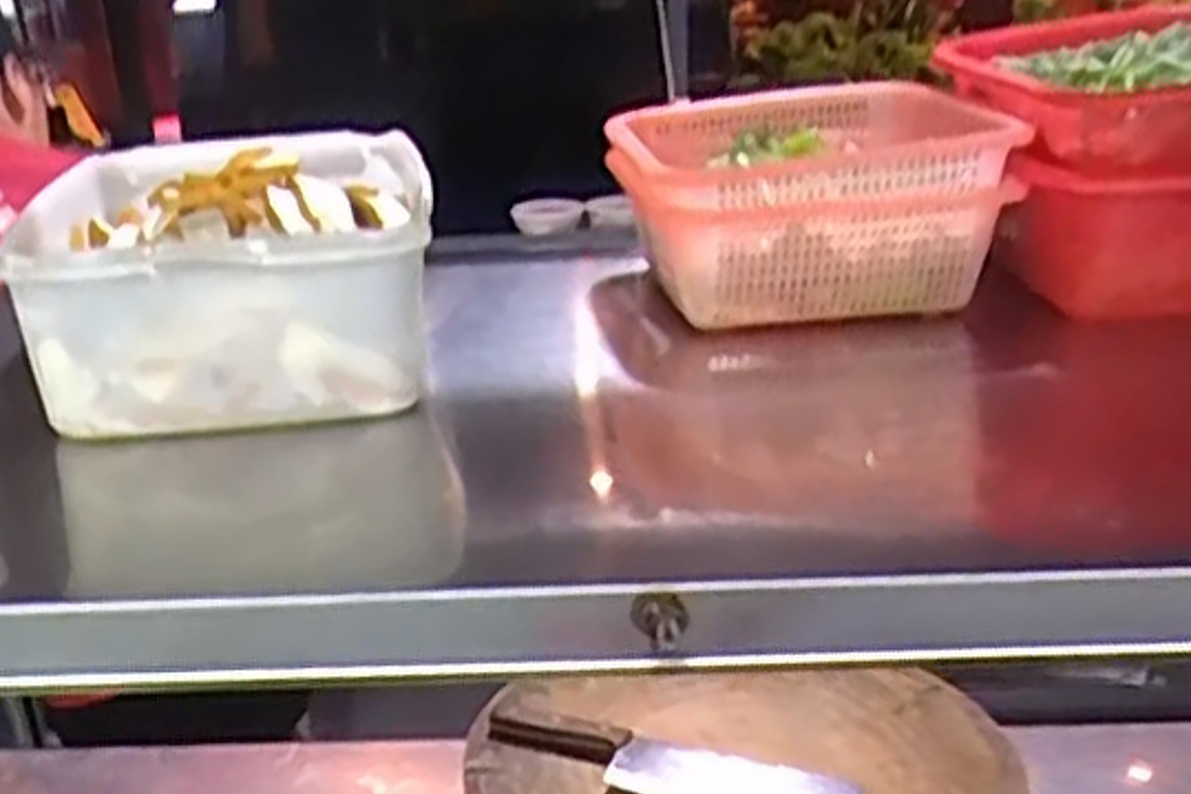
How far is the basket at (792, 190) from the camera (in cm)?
82.5
